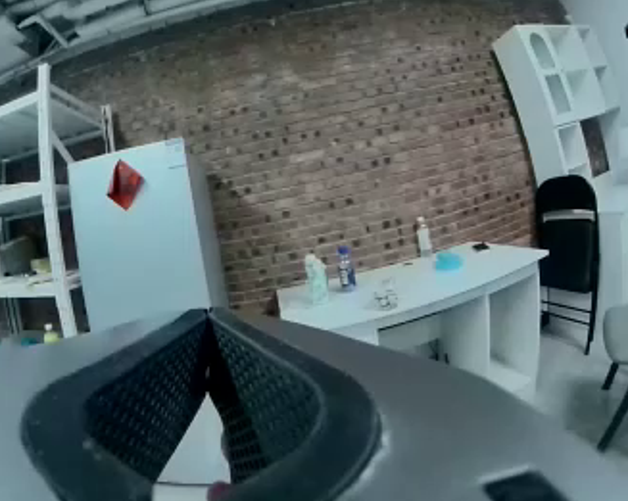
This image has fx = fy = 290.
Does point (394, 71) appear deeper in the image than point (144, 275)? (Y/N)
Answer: Y
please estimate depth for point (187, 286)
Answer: ~100 centimetres
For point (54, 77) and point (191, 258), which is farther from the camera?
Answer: point (54, 77)
